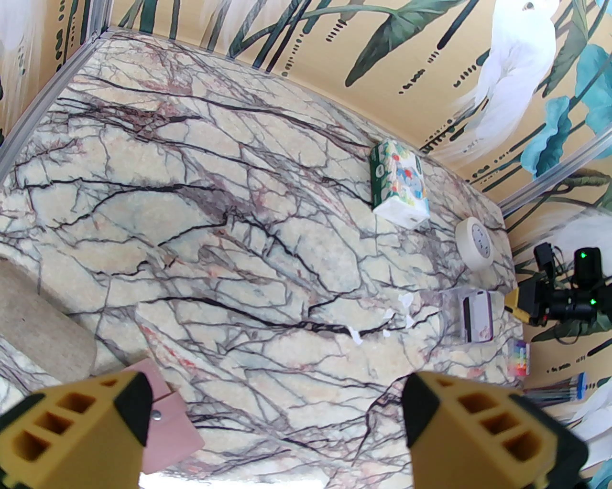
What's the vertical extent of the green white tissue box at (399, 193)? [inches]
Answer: 2.3 inches.
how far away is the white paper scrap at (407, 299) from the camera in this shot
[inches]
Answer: 18.2 inches.
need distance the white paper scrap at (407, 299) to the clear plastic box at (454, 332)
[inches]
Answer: 5.4 inches.
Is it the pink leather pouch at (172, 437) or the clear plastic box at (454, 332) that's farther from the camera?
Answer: The clear plastic box.
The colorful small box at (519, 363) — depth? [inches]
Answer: 21.2 inches.
